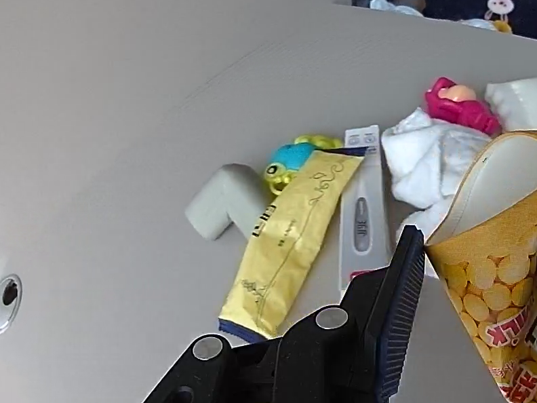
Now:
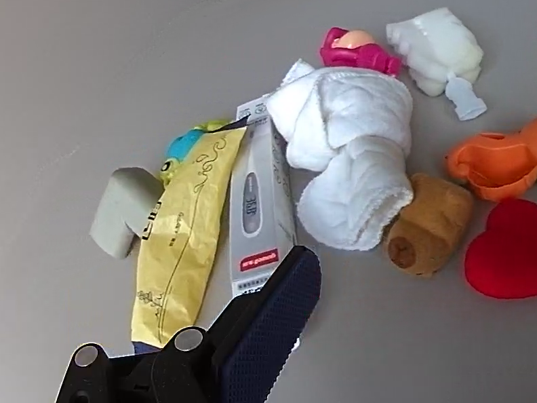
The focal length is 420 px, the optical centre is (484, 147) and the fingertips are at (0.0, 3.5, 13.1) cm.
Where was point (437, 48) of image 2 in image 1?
[531, 117]
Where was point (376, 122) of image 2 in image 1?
[480, 179]
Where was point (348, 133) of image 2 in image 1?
[458, 185]
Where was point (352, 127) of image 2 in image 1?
[462, 181]
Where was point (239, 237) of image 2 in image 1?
[350, 253]
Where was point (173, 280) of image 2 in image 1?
[277, 276]
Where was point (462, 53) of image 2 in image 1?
out of view
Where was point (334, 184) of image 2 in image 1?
[434, 223]
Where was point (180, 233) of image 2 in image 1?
[289, 237]
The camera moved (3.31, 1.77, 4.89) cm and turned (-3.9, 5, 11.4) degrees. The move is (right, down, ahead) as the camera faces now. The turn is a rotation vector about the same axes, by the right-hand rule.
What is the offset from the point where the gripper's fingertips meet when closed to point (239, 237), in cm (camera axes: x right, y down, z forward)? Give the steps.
Same point in image 1: (350, 253)
Lens distortion: too large to triangulate
Depth ≈ 17.2 cm
Right of the camera ≈ -11.7 cm
Down from the camera ≈ 4.3 cm
From the fingertips = (right, down, depth) - fingertips = (-11.7, 4.3, 17.2) - (0.0, 3.5, 13.1) = (-11.7, 0.8, 4.1) cm
If I closed now, would that point be between the fingertips? no
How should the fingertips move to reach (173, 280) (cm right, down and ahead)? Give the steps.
Same point in image 1: (277, 276)
Lens distortion: too large to triangulate
Depth ≈ 15.7 cm
Right of the camera ≈ -15.4 cm
Down from the camera ≈ 6.6 cm
From the fingertips = (right, down, depth) - fingertips = (-15.4, 6.6, 15.7) - (0.0, 3.5, 13.1) = (-15.4, 3.1, 2.6) cm
If I closed now, would that point be between the fingertips? no
